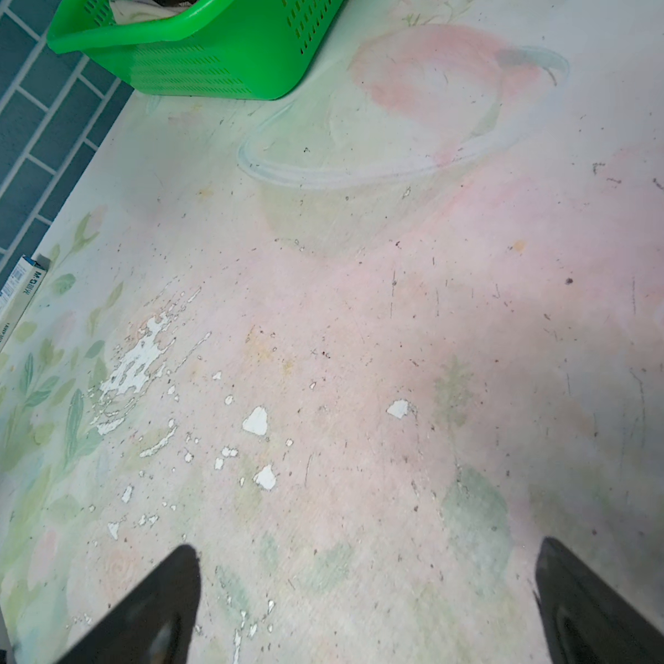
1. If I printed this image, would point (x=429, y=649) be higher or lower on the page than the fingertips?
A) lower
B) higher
A
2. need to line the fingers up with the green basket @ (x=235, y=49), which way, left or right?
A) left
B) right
A
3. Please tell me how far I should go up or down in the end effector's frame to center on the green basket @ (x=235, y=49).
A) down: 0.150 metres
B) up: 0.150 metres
B
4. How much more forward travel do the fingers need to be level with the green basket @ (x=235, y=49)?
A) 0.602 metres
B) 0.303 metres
B
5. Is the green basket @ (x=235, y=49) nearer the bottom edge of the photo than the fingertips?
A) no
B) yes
A
